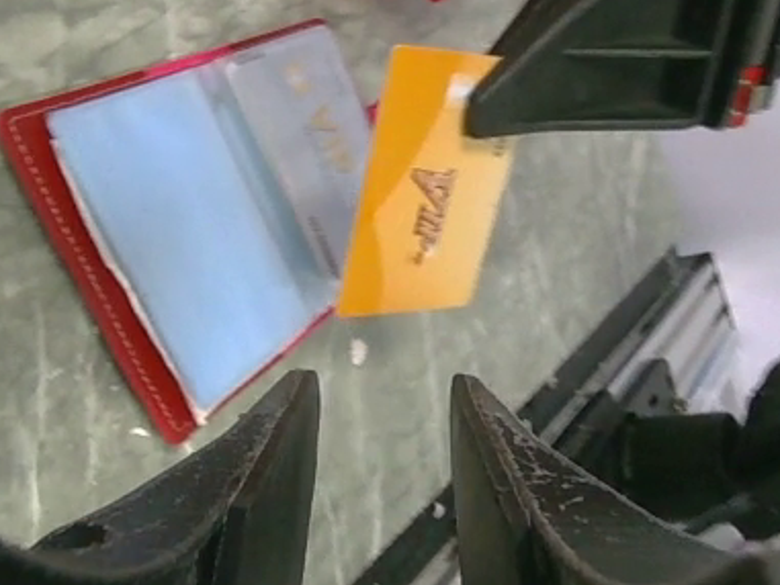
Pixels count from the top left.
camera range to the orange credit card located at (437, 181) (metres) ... 0.245
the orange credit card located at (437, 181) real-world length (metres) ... 0.083
